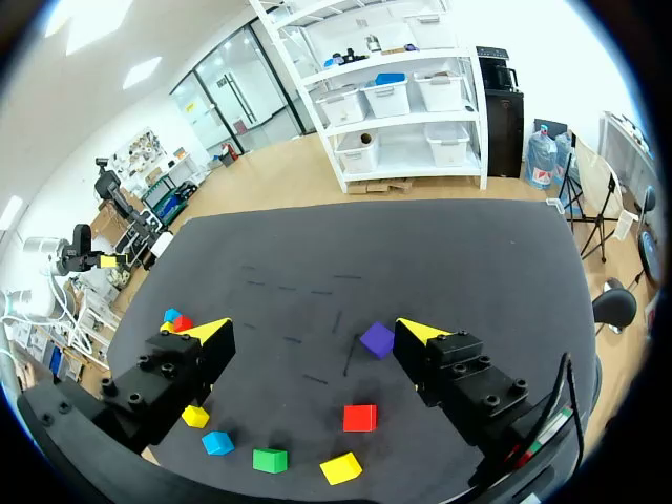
Question: How far is point <368, 322> from me, looking through this camera (millimetres)? Digits only.
Answer: 278

Question: What distance is there between point <416, 274> and point <441, 213> (millimetres)? Digits only.
Answer: 134

Question: Distance of point <352, 141> from the lens (millimetres)? Digits only.
Answer: 1541

Question: farther from camera: point <348, 62> or point <253, 206>?
Answer: point <253, 206>

Question: How far does point <508, 194> lie from the point of view of this shot (millimetres)? Digits only.
Answer: 1084

